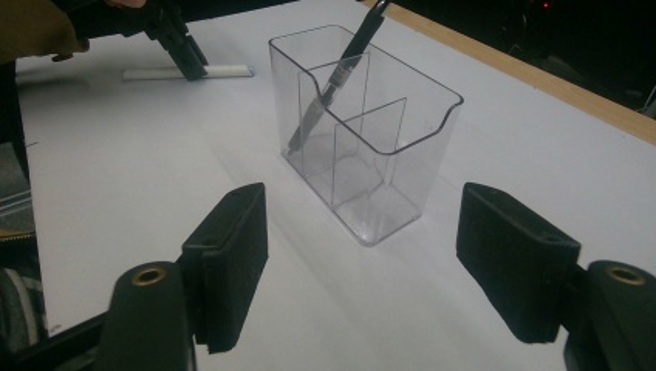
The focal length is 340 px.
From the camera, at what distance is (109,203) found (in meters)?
0.26

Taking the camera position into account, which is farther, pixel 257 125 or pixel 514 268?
pixel 257 125

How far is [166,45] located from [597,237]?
0.42m

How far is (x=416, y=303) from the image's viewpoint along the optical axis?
0.21m

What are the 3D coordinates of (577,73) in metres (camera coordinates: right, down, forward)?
(1.339, -0.600, 1.788)

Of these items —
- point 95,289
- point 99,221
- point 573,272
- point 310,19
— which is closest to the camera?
point 573,272

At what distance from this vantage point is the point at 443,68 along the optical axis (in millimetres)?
434

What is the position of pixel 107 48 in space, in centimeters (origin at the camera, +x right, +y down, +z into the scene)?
(-28.5, -17.7, 43.1)

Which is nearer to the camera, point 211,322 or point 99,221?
point 211,322

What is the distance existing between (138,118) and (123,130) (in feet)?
0.07

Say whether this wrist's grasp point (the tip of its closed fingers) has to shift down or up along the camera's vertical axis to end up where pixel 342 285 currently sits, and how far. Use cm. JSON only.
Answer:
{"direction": "down", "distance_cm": 5.8}

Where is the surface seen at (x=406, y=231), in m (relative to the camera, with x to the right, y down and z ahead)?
(0.058, 0.034, 0.248)

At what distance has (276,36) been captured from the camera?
482 mm

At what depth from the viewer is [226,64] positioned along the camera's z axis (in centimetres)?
41.7

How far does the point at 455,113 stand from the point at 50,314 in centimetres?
26.1

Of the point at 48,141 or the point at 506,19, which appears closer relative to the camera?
the point at 48,141

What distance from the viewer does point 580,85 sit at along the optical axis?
1786mm

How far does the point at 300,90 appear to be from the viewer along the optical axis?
0.22 metres

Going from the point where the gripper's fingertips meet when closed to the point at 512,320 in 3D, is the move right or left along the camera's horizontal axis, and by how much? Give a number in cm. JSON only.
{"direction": "right", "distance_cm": 3.4}

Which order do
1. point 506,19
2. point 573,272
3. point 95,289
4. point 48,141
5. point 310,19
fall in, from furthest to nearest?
1. point 506,19
2. point 310,19
3. point 48,141
4. point 95,289
5. point 573,272

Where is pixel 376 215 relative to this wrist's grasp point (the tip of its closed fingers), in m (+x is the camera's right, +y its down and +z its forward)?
(0.022, 0.013, 0.101)

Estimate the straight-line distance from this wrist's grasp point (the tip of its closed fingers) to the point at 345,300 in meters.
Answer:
0.12

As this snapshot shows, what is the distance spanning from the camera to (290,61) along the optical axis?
0.21m

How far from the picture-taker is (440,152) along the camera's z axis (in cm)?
20.7

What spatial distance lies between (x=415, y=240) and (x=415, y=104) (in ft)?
0.32

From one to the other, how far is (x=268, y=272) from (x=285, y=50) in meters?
0.16

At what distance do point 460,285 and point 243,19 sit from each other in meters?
0.49
